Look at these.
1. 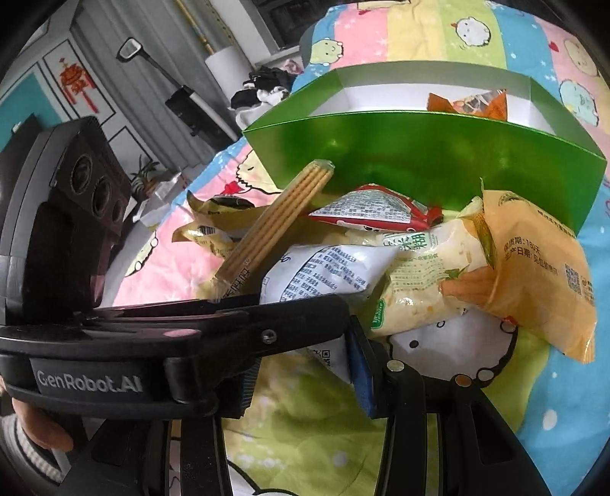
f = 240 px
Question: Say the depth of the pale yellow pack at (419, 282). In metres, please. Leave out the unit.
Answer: 0.099

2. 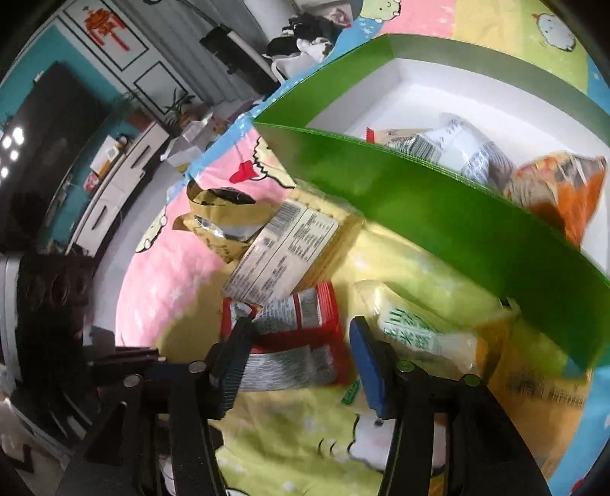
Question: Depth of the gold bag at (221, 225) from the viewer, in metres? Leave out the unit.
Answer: 0.151

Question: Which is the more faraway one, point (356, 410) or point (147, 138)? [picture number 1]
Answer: point (147, 138)

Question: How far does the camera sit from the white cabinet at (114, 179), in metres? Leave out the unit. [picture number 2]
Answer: 1.310

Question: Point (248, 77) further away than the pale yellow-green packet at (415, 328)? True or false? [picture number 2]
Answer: True

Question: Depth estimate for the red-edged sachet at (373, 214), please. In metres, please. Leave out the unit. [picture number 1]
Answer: 0.115

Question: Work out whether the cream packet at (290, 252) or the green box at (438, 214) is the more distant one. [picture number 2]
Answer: cream packet

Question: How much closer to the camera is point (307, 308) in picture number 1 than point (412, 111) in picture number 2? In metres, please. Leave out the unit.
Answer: 0.089

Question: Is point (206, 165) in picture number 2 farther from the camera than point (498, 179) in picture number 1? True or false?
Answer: True

